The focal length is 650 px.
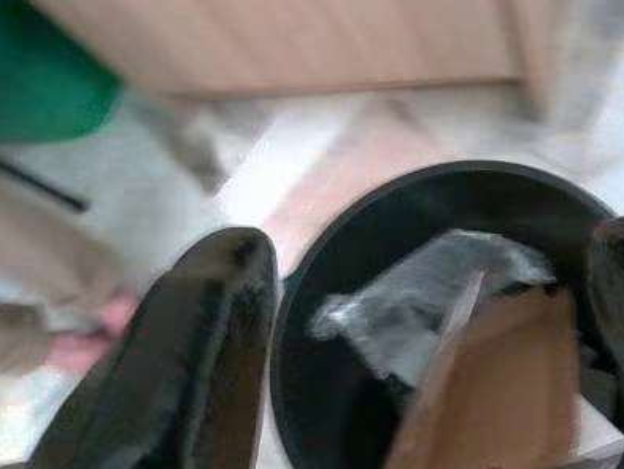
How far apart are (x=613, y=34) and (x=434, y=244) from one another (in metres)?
0.459

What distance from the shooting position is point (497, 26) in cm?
64.3

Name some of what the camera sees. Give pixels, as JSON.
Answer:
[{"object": "round black rubbish bin", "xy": [332, 375]}]

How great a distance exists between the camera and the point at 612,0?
0.814m

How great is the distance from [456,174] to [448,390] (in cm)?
16.1

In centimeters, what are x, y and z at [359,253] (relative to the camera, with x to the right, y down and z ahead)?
(4.0, 1.6, 53.4)

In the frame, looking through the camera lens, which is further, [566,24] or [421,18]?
[566,24]

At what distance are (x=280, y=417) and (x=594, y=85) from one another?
583 millimetres

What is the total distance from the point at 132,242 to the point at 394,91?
0.446 metres

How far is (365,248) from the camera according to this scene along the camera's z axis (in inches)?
20.97

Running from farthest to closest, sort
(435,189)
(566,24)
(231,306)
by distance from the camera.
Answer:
(566,24) > (435,189) > (231,306)

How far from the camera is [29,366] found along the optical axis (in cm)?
82.9

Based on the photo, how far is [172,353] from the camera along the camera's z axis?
6.4 cm

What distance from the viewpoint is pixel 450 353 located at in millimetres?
488

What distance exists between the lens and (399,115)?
88.2 cm

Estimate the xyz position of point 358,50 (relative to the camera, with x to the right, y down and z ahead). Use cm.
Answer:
(5.5, -21.1, 75.2)

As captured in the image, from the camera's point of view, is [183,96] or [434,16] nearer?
[434,16]

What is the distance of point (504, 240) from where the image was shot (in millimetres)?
531
